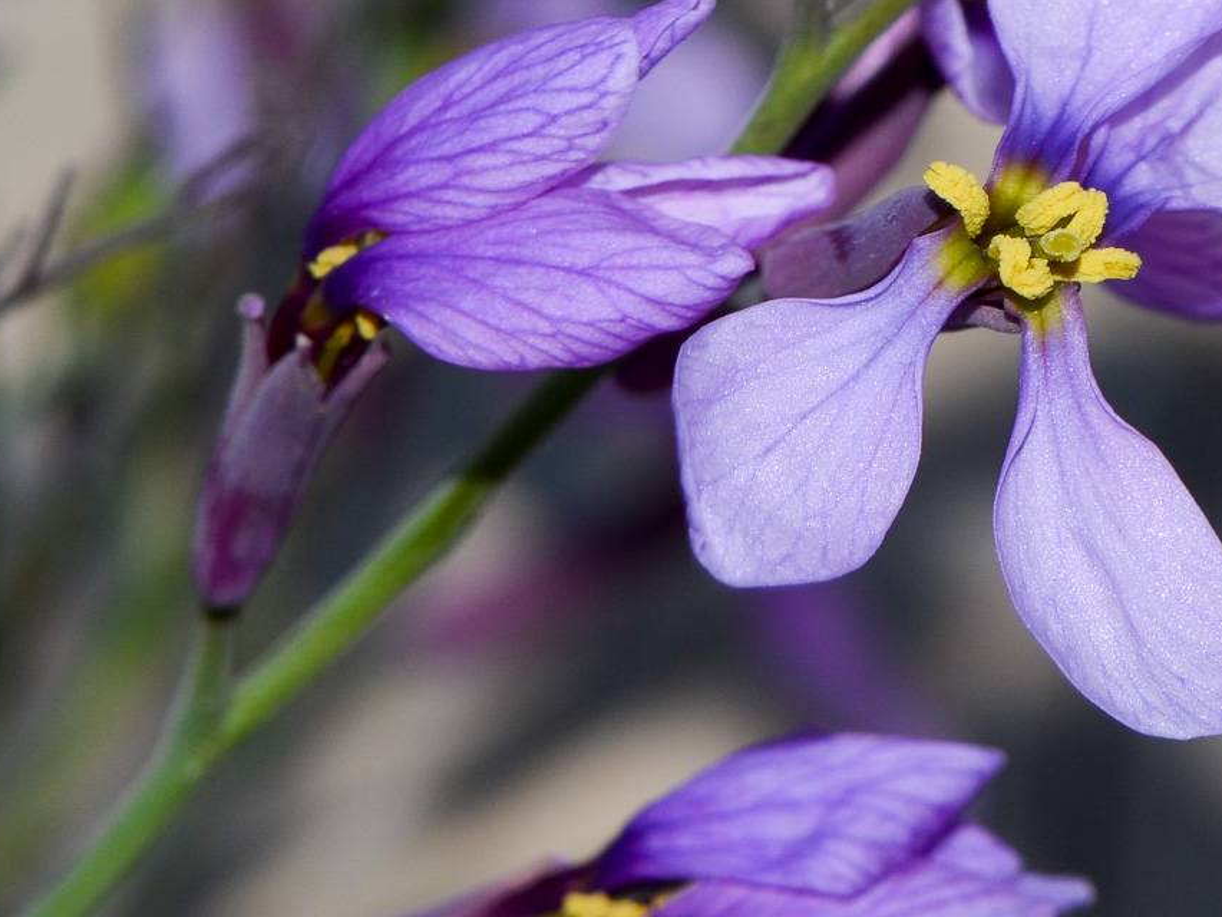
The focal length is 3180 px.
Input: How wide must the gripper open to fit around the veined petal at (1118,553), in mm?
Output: 6 millimeters
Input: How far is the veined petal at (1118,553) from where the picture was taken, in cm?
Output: 9 centimeters
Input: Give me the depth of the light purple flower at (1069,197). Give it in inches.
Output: 4 inches
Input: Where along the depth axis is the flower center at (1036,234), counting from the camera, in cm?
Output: 9 centimeters
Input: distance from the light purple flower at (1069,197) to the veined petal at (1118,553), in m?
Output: 0.01 meters
